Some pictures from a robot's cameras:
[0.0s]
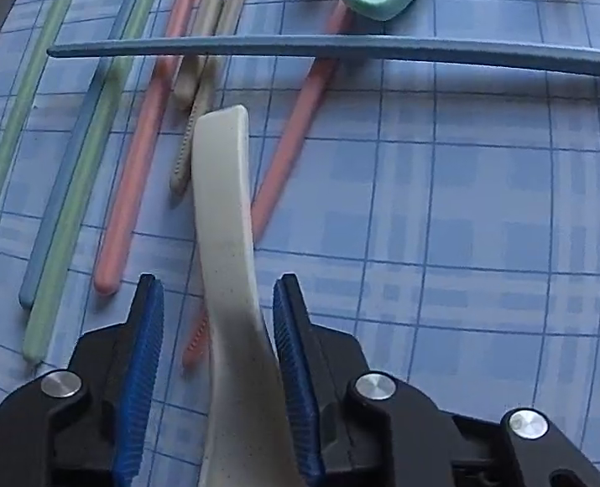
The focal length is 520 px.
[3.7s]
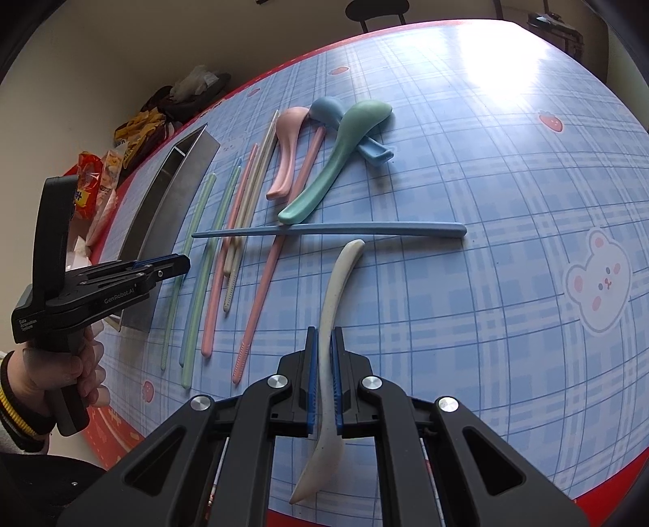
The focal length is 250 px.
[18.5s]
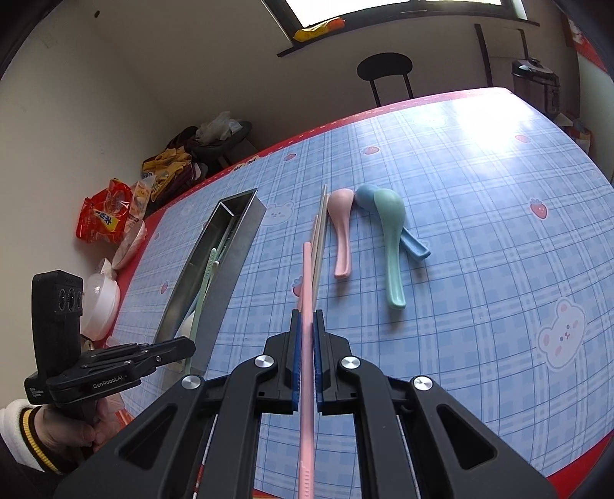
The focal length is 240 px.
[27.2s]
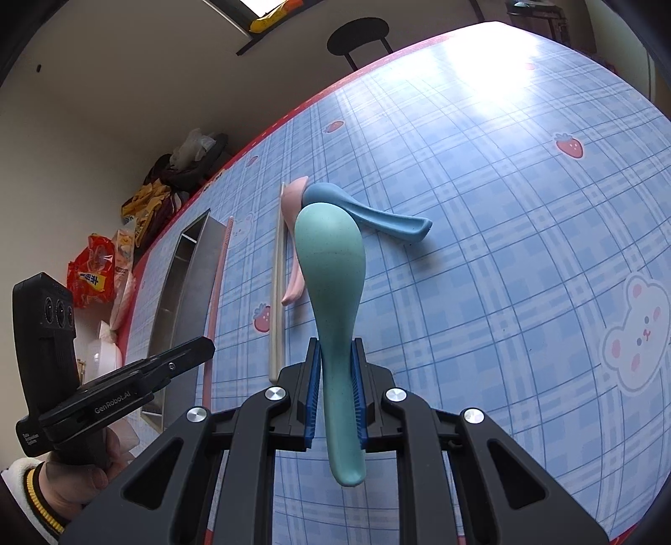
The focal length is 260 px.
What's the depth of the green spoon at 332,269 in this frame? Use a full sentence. The range from the camera to the green spoon at 332,269 is 0.114 m.
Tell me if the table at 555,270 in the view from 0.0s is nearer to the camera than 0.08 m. No
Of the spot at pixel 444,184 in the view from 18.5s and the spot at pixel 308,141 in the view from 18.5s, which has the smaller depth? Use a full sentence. Between the spot at pixel 444,184 in the view from 18.5s and the spot at pixel 308,141 in the view from 18.5s, the one that comes first in depth is the spot at pixel 444,184 in the view from 18.5s.
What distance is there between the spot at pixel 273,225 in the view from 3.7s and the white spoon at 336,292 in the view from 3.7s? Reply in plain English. Straight-line distance, the spot at pixel 273,225 in the view from 3.7s to the white spoon at 336,292 in the view from 3.7s: 0.089 m.
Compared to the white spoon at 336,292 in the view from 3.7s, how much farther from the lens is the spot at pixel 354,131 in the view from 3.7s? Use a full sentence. Behind the white spoon at 336,292 in the view from 3.7s, at a greater camera distance, sits the spot at pixel 354,131 in the view from 3.7s, by 0.043 m.
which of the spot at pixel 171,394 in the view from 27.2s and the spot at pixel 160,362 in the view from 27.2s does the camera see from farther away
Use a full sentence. Of the spot at pixel 171,394 in the view from 27.2s and the spot at pixel 160,362 in the view from 27.2s, the more remote from the camera is the spot at pixel 171,394 in the view from 27.2s.
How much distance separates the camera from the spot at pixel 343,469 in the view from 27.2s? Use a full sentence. The camera depth at the spot at pixel 343,469 in the view from 27.2s is 0.088 m.
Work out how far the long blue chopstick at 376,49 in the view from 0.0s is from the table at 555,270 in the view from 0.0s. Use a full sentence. Measured point to point, the long blue chopstick at 376,49 in the view from 0.0s and the table at 555,270 in the view from 0.0s are 0.080 m apart.
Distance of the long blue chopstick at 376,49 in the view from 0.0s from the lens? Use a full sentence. The camera is separated from the long blue chopstick at 376,49 in the view from 0.0s by 0.141 m.
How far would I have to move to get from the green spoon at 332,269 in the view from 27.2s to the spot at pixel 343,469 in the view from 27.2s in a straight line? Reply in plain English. Straight-line distance, the green spoon at 332,269 in the view from 27.2s to the spot at pixel 343,469 in the view from 27.2s: 0.089 m.
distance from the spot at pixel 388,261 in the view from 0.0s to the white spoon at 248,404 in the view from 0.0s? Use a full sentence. Taking depth into account, the spot at pixel 388,261 in the view from 0.0s and the white spoon at 248,404 in the view from 0.0s are 0.052 m apart.
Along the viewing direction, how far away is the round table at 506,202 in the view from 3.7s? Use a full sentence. Along the camera's viewing axis, the round table at 506,202 in the view from 3.7s is 0.118 m out.
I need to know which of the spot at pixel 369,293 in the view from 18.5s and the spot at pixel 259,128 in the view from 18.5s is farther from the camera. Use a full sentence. For the spot at pixel 369,293 in the view from 18.5s versus the spot at pixel 259,128 in the view from 18.5s, the deeper object is the spot at pixel 259,128 in the view from 18.5s.
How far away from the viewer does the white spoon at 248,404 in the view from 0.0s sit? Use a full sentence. The photo places the white spoon at 248,404 in the view from 0.0s at a depth of 0.127 m.
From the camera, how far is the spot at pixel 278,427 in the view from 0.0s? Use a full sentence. The camera depth at the spot at pixel 278,427 in the view from 0.0s is 0.125 m.
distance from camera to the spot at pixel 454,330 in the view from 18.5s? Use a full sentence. The photo places the spot at pixel 454,330 in the view from 18.5s at a depth of 0.162 m.
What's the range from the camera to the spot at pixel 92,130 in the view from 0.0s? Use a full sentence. The distance from the camera to the spot at pixel 92,130 in the view from 0.0s is 0.165 m.
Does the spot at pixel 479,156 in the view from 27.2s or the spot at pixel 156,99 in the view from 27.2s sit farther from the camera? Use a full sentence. Seen from the camera, of the spot at pixel 479,156 in the view from 27.2s and the spot at pixel 156,99 in the view from 27.2s the further one is the spot at pixel 156,99 in the view from 27.2s.
